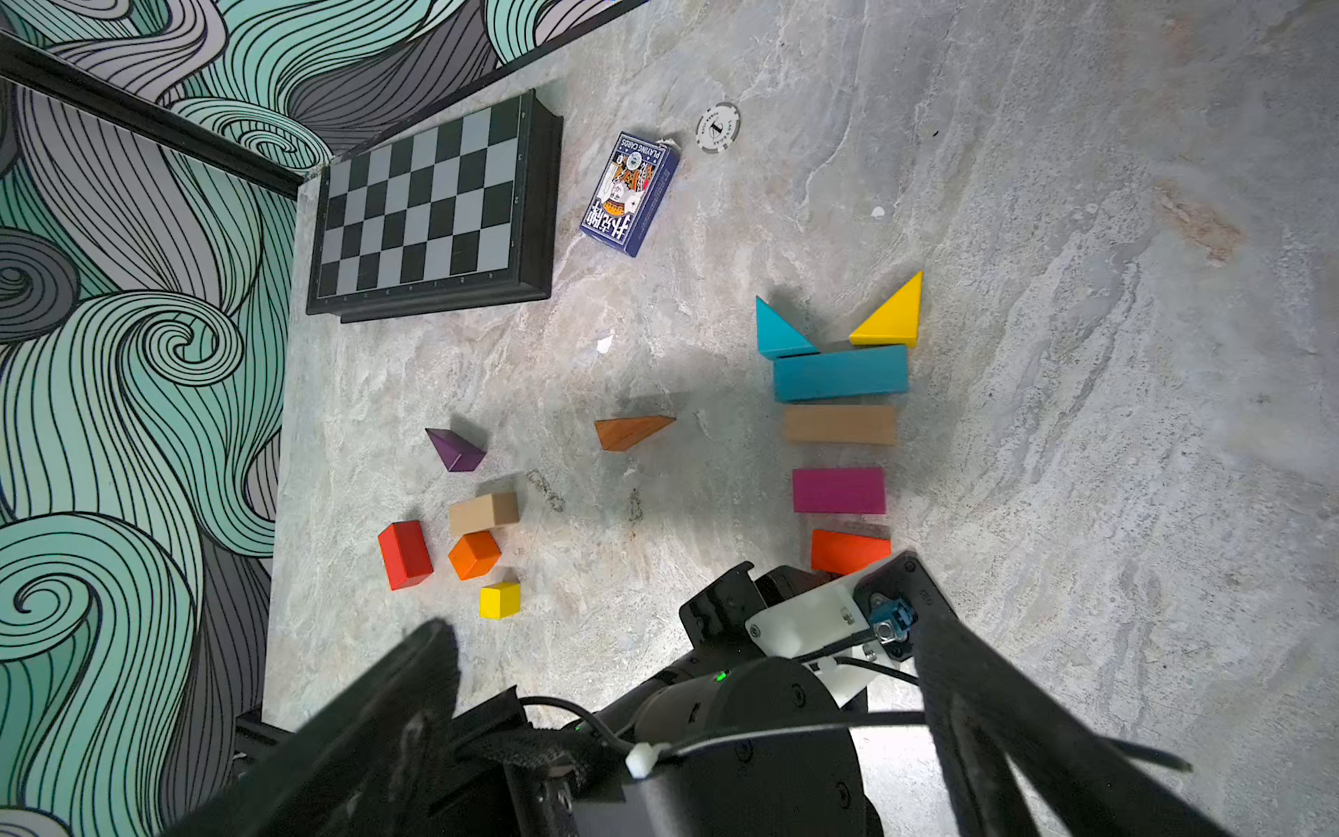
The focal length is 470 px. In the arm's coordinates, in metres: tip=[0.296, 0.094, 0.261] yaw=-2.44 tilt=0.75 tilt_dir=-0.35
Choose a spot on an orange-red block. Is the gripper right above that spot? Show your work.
Orange-red block: pixel (844, 553)
Going straight down, the gripper lands at: (840, 556)
Error right in the image: about 0.003 m
Error up in the image: about 0.002 m
Image right, in the arm's axes = (cos(yaw), sin(yaw)) = (cos(-2.44), sin(-2.44)) = (-0.764, -0.645)
Image up, in the arm's axes = (-sin(yaw), cos(yaw)) = (0.645, -0.764)
Move = error right * image right + error up * image up = 0.003 * (-0.764, -0.645) + 0.002 * (0.645, -0.764) = (-0.001, -0.003) m
Target = tip + move = (0.296, 0.094) + (-0.001, -0.003) = (0.295, 0.091) m
Distance to move = sqrt((-0.001)^2 + (-0.003)^2) = 0.003 m
Lined up (within 0.02 m)? 0.003 < 0.02, so yes
